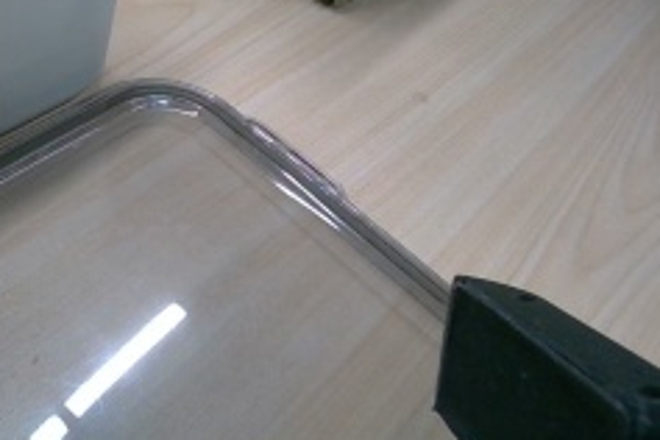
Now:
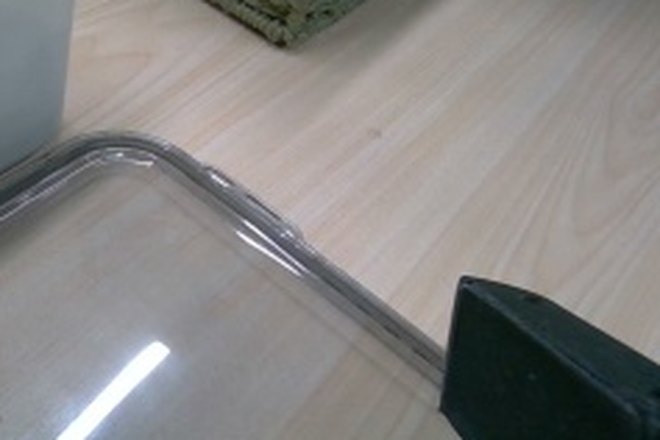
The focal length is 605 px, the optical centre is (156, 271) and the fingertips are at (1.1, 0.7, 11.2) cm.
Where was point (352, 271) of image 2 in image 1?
[395, 232]
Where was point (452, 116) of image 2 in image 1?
[501, 84]
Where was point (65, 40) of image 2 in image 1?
out of view
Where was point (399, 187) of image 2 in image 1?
[445, 152]
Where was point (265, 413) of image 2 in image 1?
[304, 368]
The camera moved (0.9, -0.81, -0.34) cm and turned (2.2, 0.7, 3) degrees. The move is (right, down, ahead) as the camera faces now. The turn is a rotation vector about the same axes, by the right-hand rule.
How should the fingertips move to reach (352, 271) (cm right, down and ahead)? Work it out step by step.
Same point in image 1: (395, 232)
Lens distortion: small
With the camera's turn undone = (395, 232) rotated by (-2.2, -0.7, -3) degrees = (384, 243)
Disparity in x = 384 - 352 = 32 px
Pixels from centre = 384 - 156 = 228 px
Depth = (focal length * move right - pixels from centre * move ahead) / disparity = (605 * 0.9 - 228 * (-0.34)) / 32 = (544.5 - (-77.52)) / 32 = 622.02 / 32 = 19.4 cm
Right of the camera = (x - centre x) * depth / focal length = (352 - 156) * 19.4 / 605 = 6.3 cm
Down from the camera = (y - centre y) * depth / focal length = (271 - 271) * 19.4 / 605 = 0.0 cm
Offset = (right, down, depth) - fingertips = (6.3, 0.0, 19.4) - (1.1, 0.7, 11.2) = (5.2, -0.7, 8.2) cm
Between the fingers? no
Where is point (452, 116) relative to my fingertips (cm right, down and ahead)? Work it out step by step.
Same point in image 1: (501, 84)
Lens distortion: small
With the camera's turn undone = (501, 84) rotated by (-2.2, -0.7, -3) degrees = (478, 93)
Disparity in x = 478 - 452 = 26 px
Pixels from centre = 478 - 156 = 322 px
Depth = (focal length * move right - pixels from centre * move ahead) / disparity = (605 * 0.9 - 322 * (-0.34)) / 26 = (544.5 - (-109.48)) / 26 = 653.98 / 26 = 25.2 cm
Right of the camera = (x - centre x) * depth / focal length = (452 - 156) * 25.2 / 605 = 12.3 cm
Down from the camera = (y - centre y) * depth / focal length = (116 - 271) * 25.2 / 605 = -6.5 cm
Offset = (right, down, depth) - fingertips = (12.3, -6.5, 25.2) - (1.1, 0.7, 11.2) = (11.2, -7.2, 14.0) cm
Between the fingers? no
